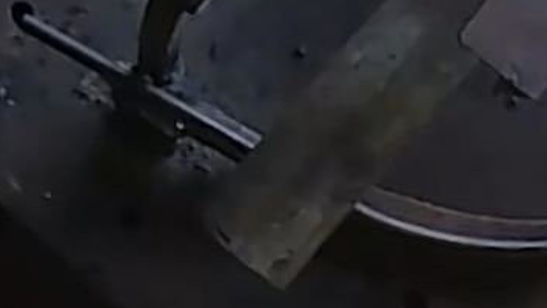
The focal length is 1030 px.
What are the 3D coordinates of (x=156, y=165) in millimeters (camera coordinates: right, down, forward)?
(-39, 4, 341)

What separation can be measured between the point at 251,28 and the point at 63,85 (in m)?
0.066

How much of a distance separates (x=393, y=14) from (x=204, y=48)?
81 mm

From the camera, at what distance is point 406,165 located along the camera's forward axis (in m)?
0.341

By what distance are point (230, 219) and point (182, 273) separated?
66 mm

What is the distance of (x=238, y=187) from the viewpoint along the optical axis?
283mm

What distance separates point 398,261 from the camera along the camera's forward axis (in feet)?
1.121

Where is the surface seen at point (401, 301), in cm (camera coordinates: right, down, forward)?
(4.2, 4.8, 34.1)

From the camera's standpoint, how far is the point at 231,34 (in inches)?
13.64

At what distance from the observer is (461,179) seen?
344mm

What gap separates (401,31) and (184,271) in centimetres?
11.3

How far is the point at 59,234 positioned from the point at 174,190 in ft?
0.133

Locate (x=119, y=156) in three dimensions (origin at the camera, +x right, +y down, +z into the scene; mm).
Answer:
(-51, 1, 340)

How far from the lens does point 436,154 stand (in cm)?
34.3

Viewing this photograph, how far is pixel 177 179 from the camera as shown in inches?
13.39

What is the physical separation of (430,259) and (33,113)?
14.1 centimetres

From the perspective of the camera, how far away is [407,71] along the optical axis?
10.99 inches

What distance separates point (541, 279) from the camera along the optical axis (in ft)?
1.114
